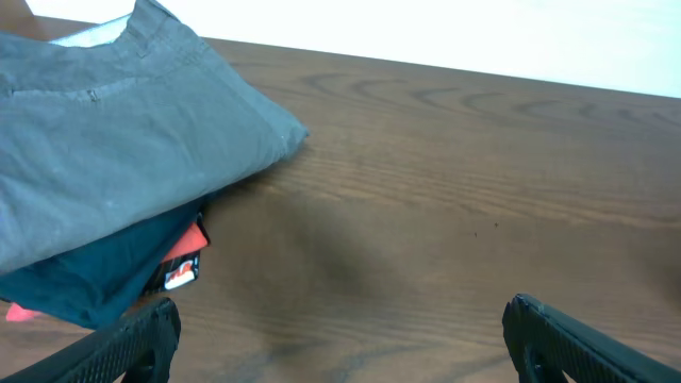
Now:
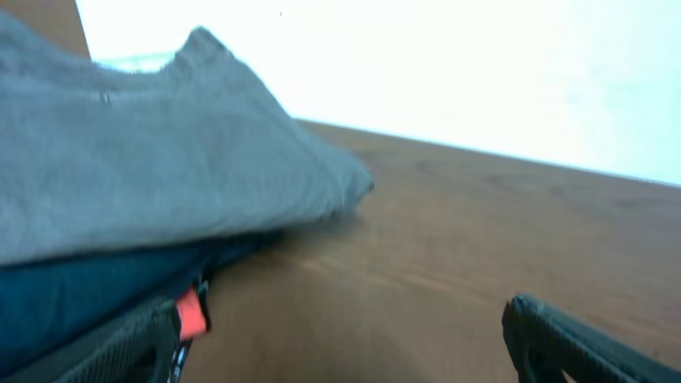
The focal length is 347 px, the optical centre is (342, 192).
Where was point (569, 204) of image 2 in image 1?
[475, 112]
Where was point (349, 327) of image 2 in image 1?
[300, 230]
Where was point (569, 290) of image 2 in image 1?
[454, 187]
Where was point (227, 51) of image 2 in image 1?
[172, 17]
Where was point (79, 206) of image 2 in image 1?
[125, 201]
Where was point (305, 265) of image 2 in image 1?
[268, 190]
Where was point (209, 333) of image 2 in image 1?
[209, 246]
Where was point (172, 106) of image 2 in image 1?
[148, 99]
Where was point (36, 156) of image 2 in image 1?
[88, 174]
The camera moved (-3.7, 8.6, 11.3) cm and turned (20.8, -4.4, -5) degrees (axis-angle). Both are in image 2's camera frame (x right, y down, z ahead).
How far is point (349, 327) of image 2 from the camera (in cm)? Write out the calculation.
In image 1: (300, 230)
Lens distortion: small
Without the rotation = (300, 230) rotated by (-20.8, 4.4, 5) degrees = (314, 365)
Shift in y = 365 - 327 = 38 px
Pixels from centre = 365 - 192 = 173 px
Depth = (focal length × move down - pixels from centre × move ahead) / shift = (347 × 8.6 - 173 × 11.3) / 38 = (2984.2 - 1954.9) / 38 = 1029.3 / 38 = 27.1 cm
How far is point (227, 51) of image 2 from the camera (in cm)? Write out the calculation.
In image 1: (172, 17)
Lens distortion: small
Without the rotation = (172, 17) rotated by (-20.8, 4.4, 5) degrees = (228, 148)
Shift in y = 148 - 51 = 97 px
Pixels from centre = 148 - 192 = -44 px
Depth = (focal length × move down - pixels from centre × move ahead) / shift = (347 × 8.6 - (-44) × 11.3) / 97 = (2984.2 - (-497.2)) / 97 = 3481.4 / 97 = 35.9 cm
